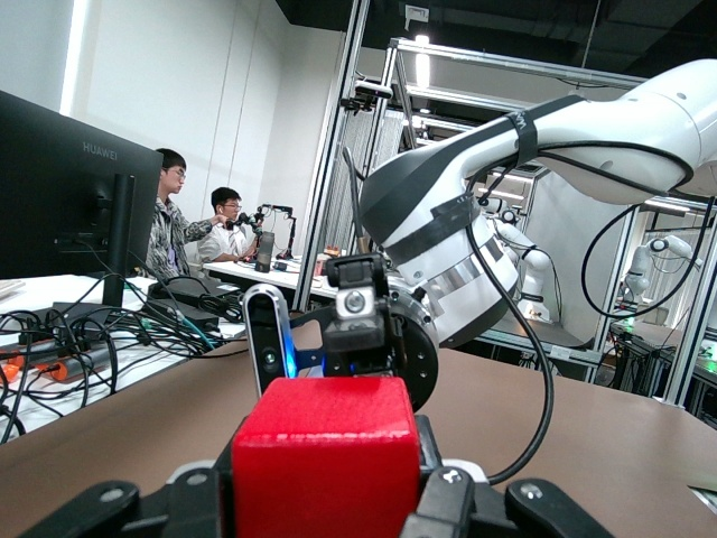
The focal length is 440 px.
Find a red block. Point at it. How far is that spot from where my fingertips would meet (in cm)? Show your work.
Where the fingertips would meet: pixel (334, 438), depth ≈ 16.4 cm
Red block: pixel (325, 451), depth ≈ 11.0 cm
Ahead = object depth - fingertip depth = 11.0 - 16.4 = -5.4 cm
Right of the fingertips ≈ 0.1 cm
Down from the fingertips ≈ -1.7 cm
Distance = sqrt(ahead^2 + right^2 + down^2) = sqrt((-5.4)^2 + 0.1^2 + (-1.7)^2) = 5.7 cm
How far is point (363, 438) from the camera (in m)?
0.112
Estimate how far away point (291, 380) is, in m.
0.151
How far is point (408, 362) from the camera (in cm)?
30.1
